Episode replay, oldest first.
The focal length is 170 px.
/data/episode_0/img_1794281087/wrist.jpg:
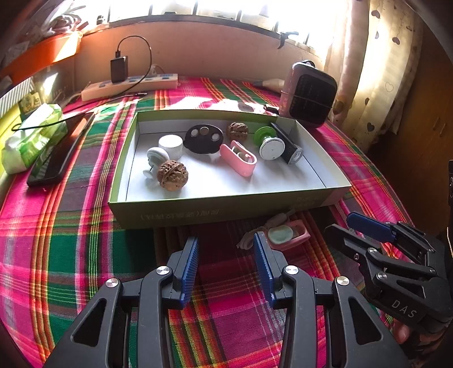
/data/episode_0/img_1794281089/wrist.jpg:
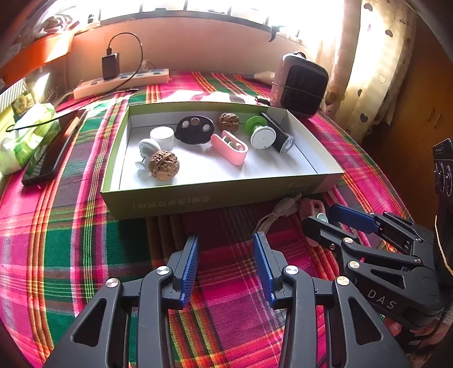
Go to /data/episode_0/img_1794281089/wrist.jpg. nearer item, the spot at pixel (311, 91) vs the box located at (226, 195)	the box located at (226, 195)
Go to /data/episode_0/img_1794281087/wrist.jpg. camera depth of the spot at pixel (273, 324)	9.9 centimetres
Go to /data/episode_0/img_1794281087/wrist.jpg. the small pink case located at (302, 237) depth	13.1 centimetres
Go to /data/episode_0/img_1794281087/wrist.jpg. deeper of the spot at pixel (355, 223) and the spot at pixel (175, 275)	the spot at pixel (355, 223)
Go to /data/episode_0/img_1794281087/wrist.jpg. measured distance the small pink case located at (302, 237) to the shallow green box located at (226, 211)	6.6 centimetres
